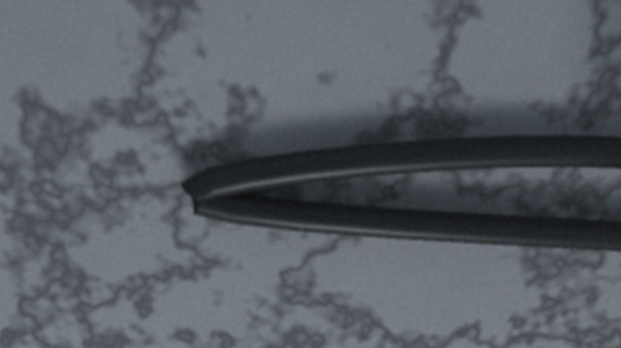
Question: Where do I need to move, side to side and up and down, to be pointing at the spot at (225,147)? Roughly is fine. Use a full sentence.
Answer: Lining the jaws up with the spot at (225,147) requires a translation of 1 cm left and 2 cm up.

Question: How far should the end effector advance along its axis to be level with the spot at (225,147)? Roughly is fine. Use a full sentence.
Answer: Along where the gripper points, the separation between its tips and the spot at (225,147) is 2 cm.

